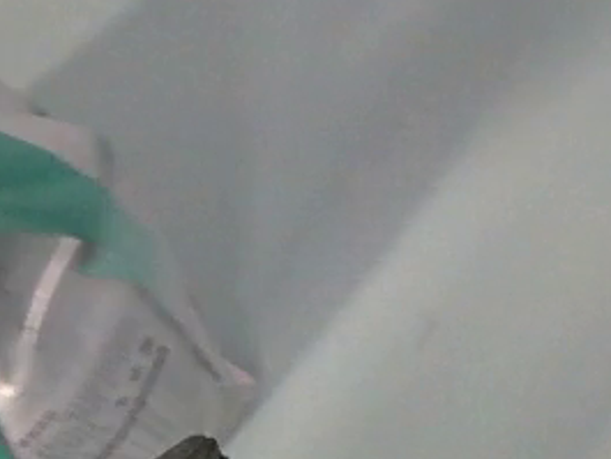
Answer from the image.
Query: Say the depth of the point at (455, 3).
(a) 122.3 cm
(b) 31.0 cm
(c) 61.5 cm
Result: c
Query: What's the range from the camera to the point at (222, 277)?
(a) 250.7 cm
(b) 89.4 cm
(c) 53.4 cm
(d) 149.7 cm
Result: c
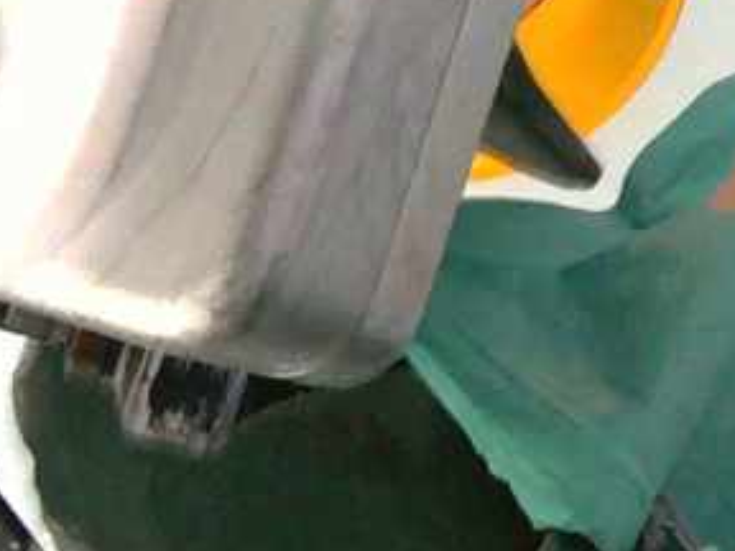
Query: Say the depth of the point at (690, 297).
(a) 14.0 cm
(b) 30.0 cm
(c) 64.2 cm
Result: a
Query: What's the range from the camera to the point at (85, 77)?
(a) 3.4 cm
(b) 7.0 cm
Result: b
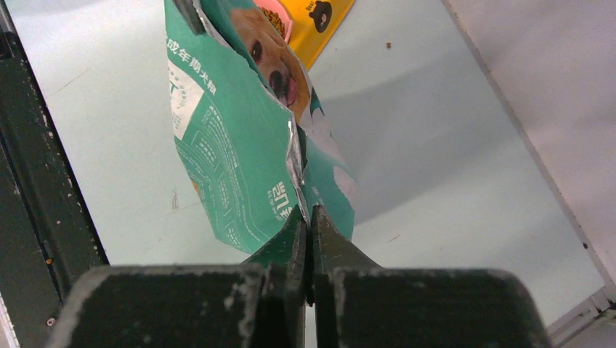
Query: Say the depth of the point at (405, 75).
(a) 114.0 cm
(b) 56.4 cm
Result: b
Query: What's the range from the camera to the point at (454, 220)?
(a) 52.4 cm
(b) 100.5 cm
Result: a
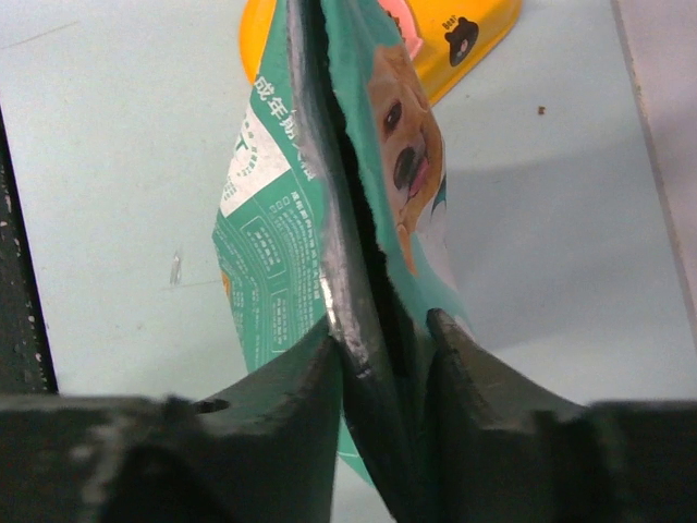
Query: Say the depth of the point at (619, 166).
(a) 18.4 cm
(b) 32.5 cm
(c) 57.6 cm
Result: c
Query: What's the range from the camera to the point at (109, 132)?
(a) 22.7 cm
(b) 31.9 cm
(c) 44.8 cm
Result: c
